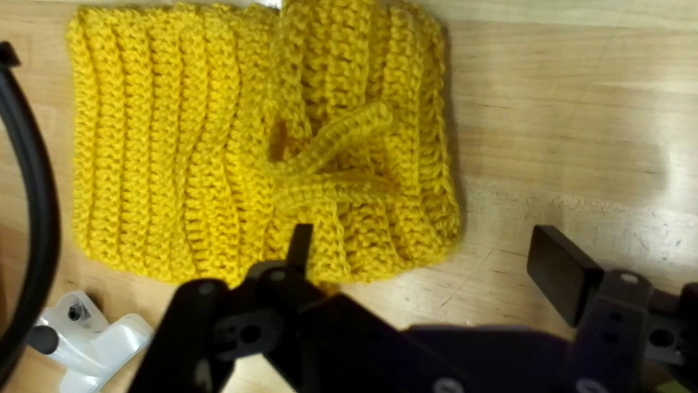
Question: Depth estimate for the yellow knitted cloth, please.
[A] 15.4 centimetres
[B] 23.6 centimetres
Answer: [B]

